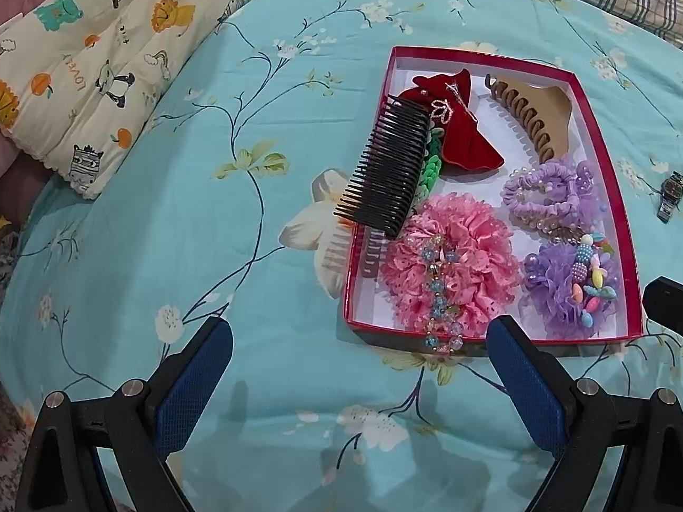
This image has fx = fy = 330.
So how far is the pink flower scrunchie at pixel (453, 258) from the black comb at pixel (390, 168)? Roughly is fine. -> 82 millimeters
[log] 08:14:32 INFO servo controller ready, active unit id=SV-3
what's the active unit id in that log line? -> the active unit id is SV-3.
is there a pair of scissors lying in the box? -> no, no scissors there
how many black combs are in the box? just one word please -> one
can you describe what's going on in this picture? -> a shallow box with a red rim sits on light blue floral fabric, holding hair accessories like a comb, a claw clip, a red bow and some pink and purple scrunchies. a watch is off to the right, and some cream fabric with cartoon animals is at the upper left. the gripper's dark jaws show at the bottom.
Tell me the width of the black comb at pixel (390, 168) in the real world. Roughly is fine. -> 48 millimeters
